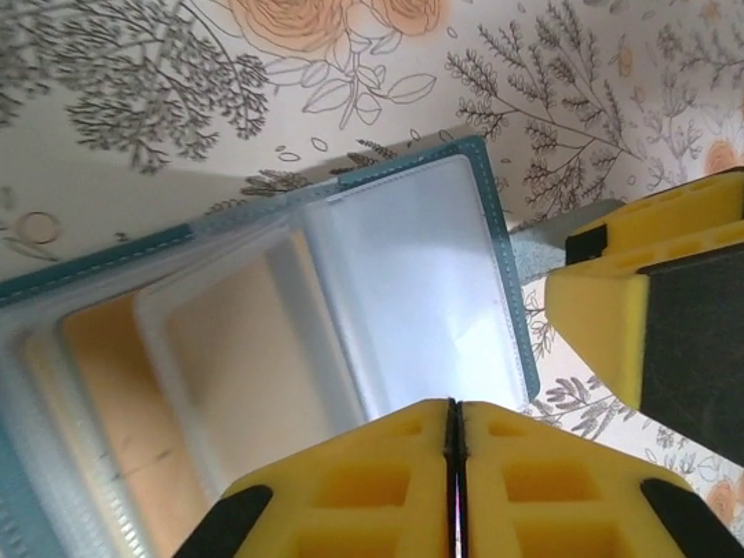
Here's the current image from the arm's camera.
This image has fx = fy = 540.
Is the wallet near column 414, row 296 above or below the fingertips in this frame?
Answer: above
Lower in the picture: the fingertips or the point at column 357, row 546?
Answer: the point at column 357, row 546
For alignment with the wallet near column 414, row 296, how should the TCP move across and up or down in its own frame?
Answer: 13 mm to the left and 27 mm down
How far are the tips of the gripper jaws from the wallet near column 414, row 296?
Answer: 88 mm
